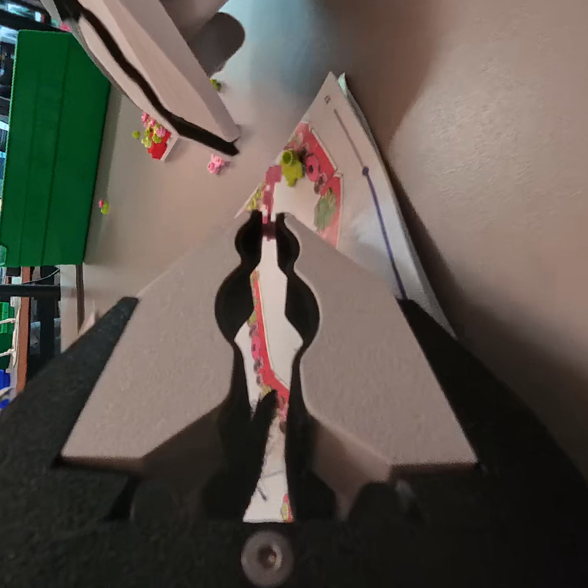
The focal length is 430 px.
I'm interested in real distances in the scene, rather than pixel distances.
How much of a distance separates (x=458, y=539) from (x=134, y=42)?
0.519ft

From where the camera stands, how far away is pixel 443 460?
6.8 centimetres

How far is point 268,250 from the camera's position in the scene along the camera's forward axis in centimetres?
19.2

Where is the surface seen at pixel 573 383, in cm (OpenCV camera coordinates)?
(5.9, 1.8, 9.8)

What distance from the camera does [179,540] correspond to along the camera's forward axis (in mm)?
53

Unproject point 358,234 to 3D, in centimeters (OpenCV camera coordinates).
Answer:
(2.1, -2.1, 14.4)

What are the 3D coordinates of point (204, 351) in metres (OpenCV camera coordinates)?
(-0.018, 0.010, 0.082)

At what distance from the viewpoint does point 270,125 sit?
0.199 metres

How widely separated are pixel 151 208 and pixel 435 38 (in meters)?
0.269

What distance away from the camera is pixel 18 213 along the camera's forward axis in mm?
495

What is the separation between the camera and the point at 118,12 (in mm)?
131

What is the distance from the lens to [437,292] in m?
0.125

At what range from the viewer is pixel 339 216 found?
15.4 centimetres

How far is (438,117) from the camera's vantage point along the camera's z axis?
12.6 cm
